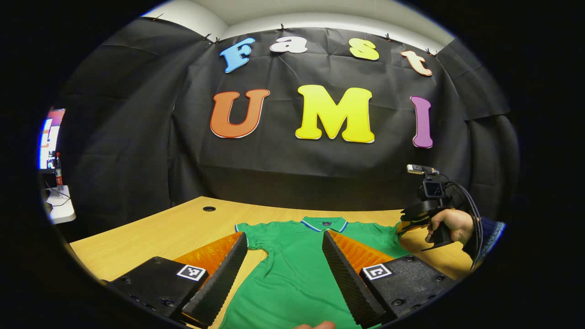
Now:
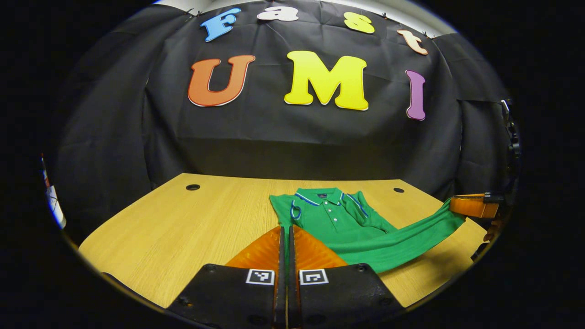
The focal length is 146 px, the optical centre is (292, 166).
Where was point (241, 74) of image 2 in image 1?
[257, 108]
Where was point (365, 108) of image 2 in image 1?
[371, 140]
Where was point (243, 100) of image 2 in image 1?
[259, 134]
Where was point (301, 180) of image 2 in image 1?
[309, 210]
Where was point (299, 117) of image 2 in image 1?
[308, 151]
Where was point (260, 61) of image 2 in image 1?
[274, 95]
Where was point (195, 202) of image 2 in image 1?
[209, 221]
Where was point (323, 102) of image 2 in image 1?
[331, 136]
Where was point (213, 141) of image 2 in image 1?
[230, 170]
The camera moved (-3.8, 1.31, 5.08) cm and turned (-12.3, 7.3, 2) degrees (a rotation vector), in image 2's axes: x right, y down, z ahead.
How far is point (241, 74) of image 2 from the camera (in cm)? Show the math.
In image 1: (257, 108)
Lens distortion: too large to triangulate
Depth ≈ 46.0 cm
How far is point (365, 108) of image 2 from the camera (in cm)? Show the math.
In image 1: (371, 140)
Lens distortion: too large to triangulate
Depth ≈ 52.4 cm
